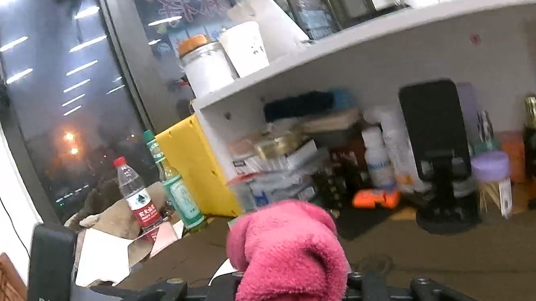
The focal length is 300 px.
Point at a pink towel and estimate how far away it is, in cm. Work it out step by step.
Position in the image: (286, 247)
Opposite edges: (240, 282), (348, 267)
Apparent size = √((348 − 240)² + (282 − 267)²) = 109 px
True size ≈ 3.5 cm
Distance from the camera = focal length × true size / apparent size = 300 × 3.5 / 109 = 9.6 cm
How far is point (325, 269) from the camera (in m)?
0.095
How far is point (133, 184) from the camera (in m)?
0.687
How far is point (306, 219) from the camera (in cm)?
11.1
